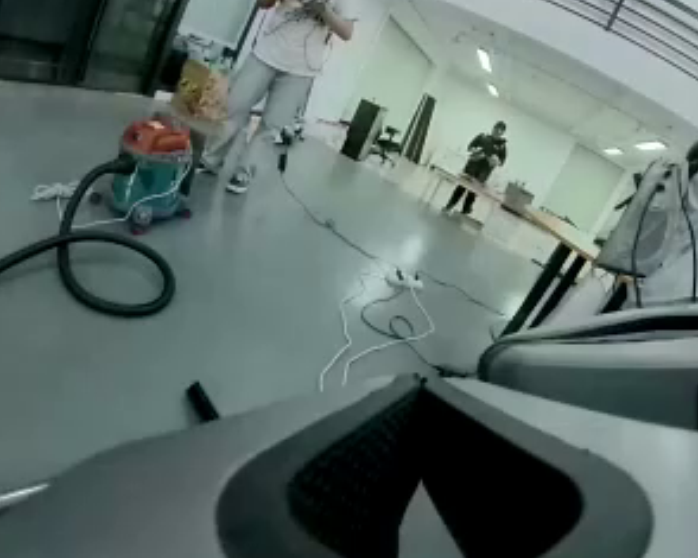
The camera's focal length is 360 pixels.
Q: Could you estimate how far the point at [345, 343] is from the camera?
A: It's 4.9 feet away.
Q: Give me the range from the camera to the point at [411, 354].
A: It's 5.2 feet away.
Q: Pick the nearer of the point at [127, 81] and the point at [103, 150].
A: The point at [103, 150], by the look of it.
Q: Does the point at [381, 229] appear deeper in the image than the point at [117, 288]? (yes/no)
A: yes
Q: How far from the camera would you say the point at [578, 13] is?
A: I'd say 9.4 feet.
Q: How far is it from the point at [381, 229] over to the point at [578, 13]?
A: Around 11.6 feet, point to point.
